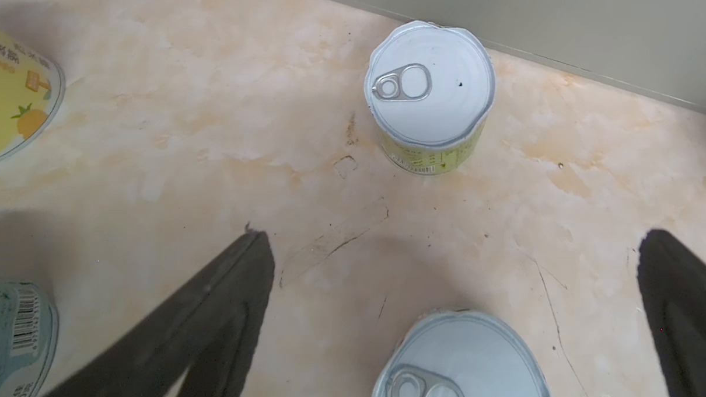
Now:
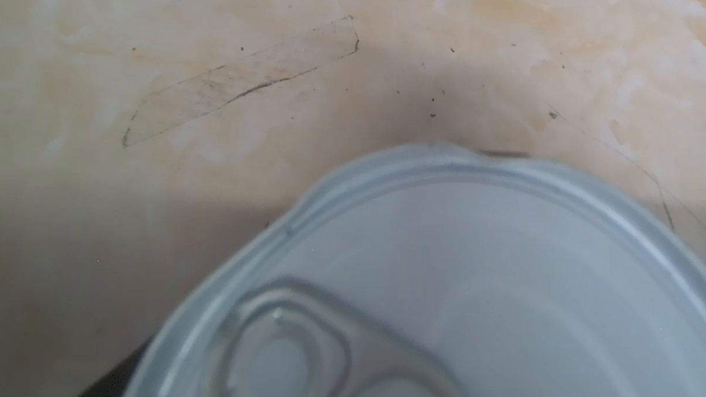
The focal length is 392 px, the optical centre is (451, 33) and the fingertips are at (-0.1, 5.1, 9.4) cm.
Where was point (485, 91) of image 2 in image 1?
[453, 228]
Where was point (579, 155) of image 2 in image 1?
[499, 255]
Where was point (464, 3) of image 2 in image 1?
[438, 180]
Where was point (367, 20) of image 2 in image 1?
[390, 198]
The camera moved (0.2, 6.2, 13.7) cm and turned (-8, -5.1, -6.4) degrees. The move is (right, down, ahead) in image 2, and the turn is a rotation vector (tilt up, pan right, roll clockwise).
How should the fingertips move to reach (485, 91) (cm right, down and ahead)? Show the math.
In image 1: (453, 228)
Lens distortion: small, but non-square pixels can throw off triangulation
Estimated depth ~ 11.7 cm
Right of the camera = (x - centre x) * depth / focal length = (485 - 451) * 11.7 / 392 = 1.0 cm
Down from the camera = (y - centre y) * depth / focal length = (91 - 33) * 11.7 / 392 = 1.7 cm
From the fingertips = (right, down, depth) - fingertips = (1.0, 1.7, 11.7) - (-0.1, 5.1, 9.4) = (1.1, -3.4, 2.3) cm
Is that point where the fingertips would close? no
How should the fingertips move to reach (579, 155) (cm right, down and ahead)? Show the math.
In image 1: (499, 255)
Lens distortion: small
Corrected for the turn = (499, 255) rotated by (8, 5.1, 6.4) degrees = (510, 195)
Parallax in x = 510 - 579 = -69 px
Pixels from centre = 510 - 451 = 59 px
Depth = (focal length * move right - pixels from centre * move ahead) / parallax = (392 * 0.2 - 59 * 13.7) / (-69) = (78.4 - 808.3) / (-69) = -729.9 / (-69) = 10.6 cm
Right of the camera ~ 3.5 cm
Down from the camera ~ 3.1 cm
From the fingertips = (right, down, depth) - fingertips = (3.5, 3.1, 10.6) - (-0.1, 5.1, 9.4) = (3.6, -2.0, 1.2) cm
Is that point where the fingertips would close? no
